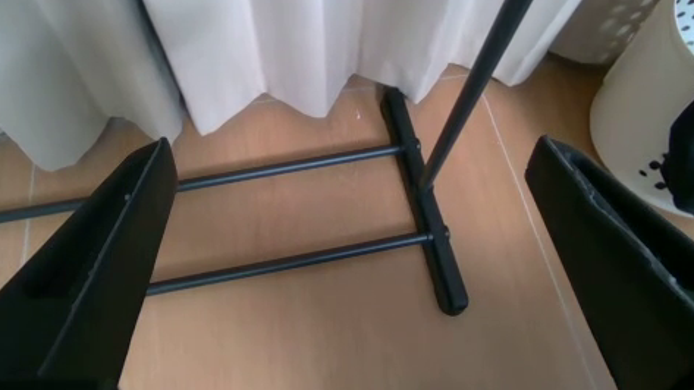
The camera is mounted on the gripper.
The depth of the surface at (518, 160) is 0.88 m.
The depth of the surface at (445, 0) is 0.64 m.
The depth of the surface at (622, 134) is 0.79 m.
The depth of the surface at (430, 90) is 0.89 m.
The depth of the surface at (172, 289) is 0.73 m.
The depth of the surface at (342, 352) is 0.72 m.
